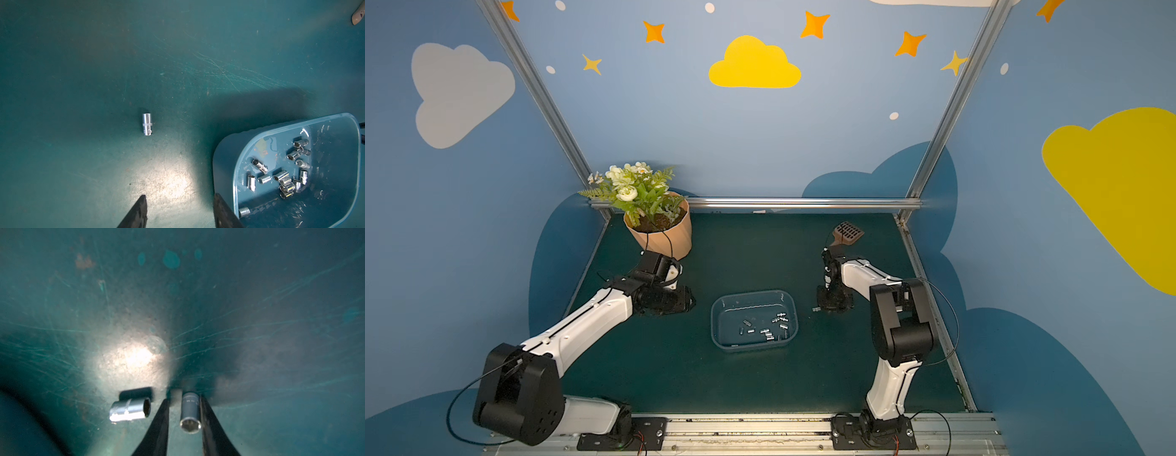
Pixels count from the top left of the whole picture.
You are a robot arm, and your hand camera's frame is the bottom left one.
Q: From the camera, how far is the socket at (x=190, y=411)? No need to be exact. Don't use digits.
A: Eight centimetres.
